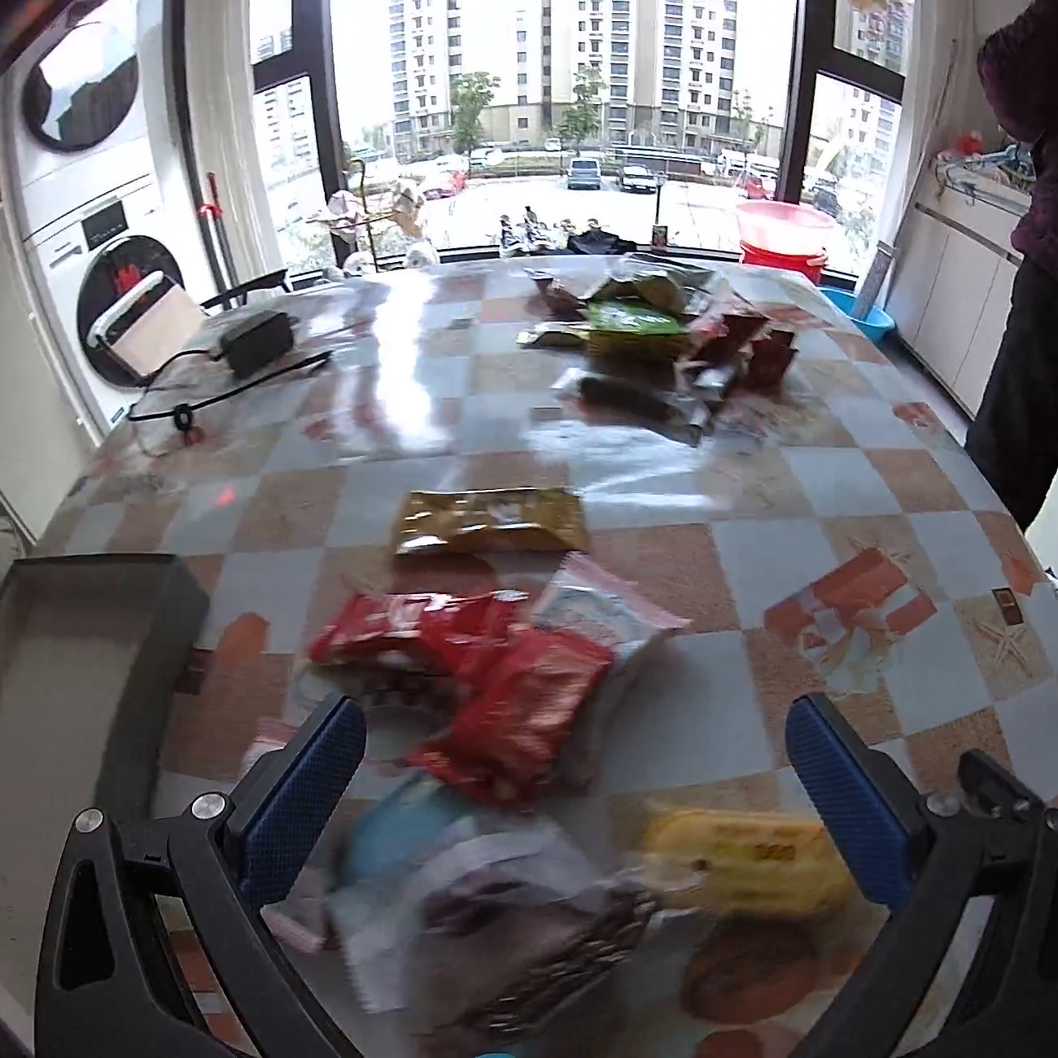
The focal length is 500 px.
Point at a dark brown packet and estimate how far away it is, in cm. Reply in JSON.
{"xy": [538, 951], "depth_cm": 10.2}
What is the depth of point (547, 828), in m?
0.145
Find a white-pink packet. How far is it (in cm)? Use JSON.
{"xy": [610, 610], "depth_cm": 19.3}
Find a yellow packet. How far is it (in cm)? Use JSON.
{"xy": [741, 863], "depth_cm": 13.4}
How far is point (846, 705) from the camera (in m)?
0.184
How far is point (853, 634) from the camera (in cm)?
20.5
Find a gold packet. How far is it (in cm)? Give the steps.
Pixel: (492, 522)
Edge pixels: (394, 525), (583, 517)
Size in pixels = sqrt((583 - 394)^2 + (525 - 517)^2) = 189 px
Real size ≈ 9.4 cm
Distance = focal length * real size / size in pixels = 500 * 9.4 / 189 = 24.9 cm
